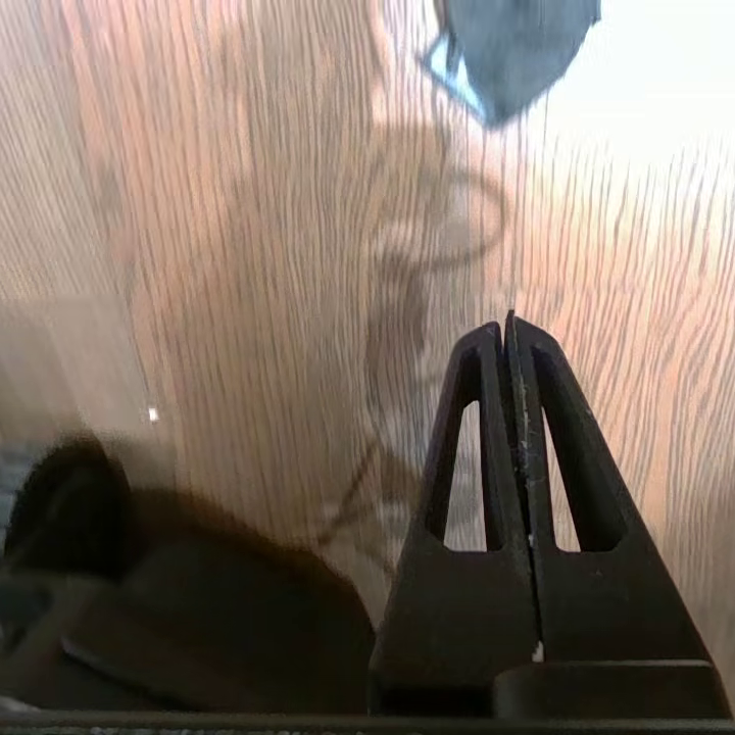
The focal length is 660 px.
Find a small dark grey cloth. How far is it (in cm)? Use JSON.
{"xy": [501, 54], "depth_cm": 35.6}
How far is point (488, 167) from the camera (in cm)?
42.3
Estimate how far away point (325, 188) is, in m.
0.432
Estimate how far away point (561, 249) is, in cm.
44.4
